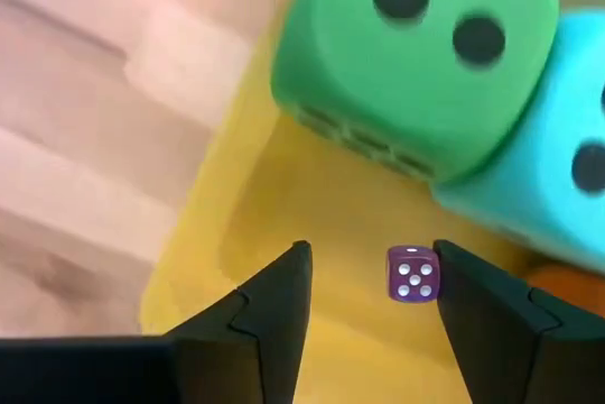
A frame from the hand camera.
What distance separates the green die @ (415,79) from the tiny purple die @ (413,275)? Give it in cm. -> about 5.7 cm
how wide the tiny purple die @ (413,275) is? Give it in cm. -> about 1.4 cm
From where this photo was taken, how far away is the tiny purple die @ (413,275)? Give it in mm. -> about 98 mm
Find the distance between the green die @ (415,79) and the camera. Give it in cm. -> about 10.9 cm
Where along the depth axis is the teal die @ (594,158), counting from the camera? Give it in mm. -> about 118 mm
